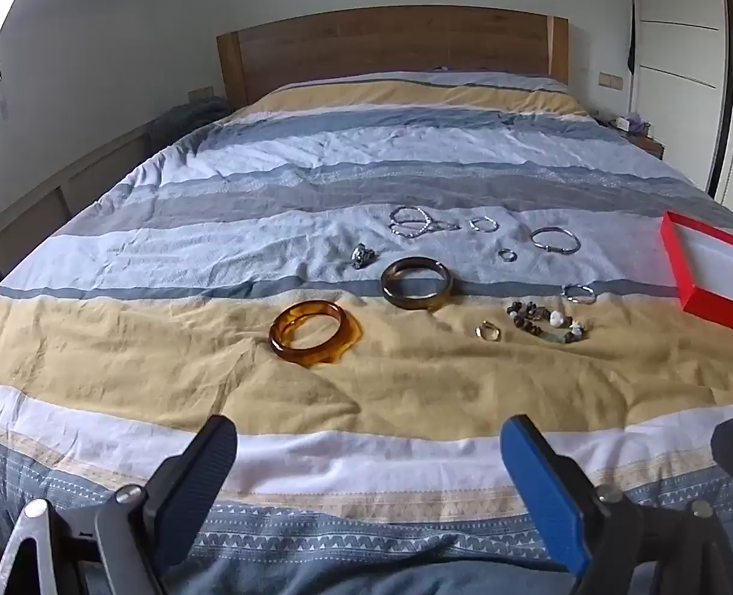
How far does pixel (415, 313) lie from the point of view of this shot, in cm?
34.4
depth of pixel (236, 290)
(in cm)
40.7
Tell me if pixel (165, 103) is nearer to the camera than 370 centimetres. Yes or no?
yes
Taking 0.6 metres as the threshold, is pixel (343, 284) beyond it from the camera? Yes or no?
no
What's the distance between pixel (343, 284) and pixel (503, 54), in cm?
182.9
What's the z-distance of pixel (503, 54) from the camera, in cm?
150.8
